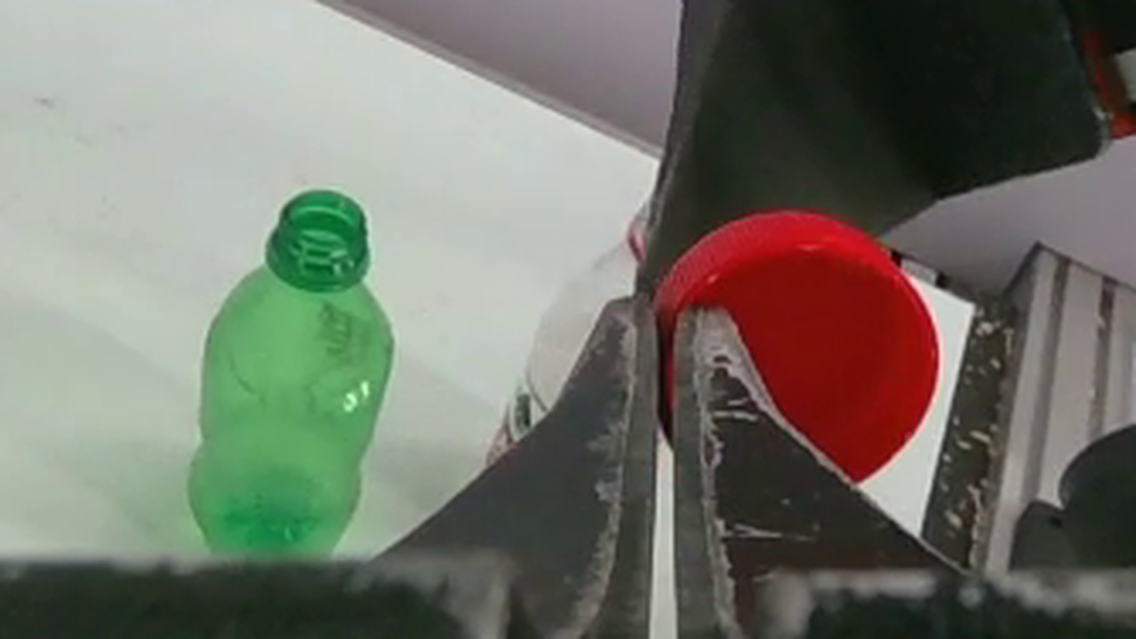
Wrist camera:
The red cap seen at x=834, y=327 needs to end up where the green bottle seen at x=301, y=344 is; how far left/right, up/down and forward/back should it go by the camera's axes? Use inches. Count right and up and forward as positive. -5, -1, +11
Identify the direction, left or right, in which the green cap seen at x=321, y=236 must move to be horizontally centred in the picture. right
Relative to the green cap seen at x=321, y=236, is the red cap seen at x=834, y=327 closer to or farther from the camera? closer
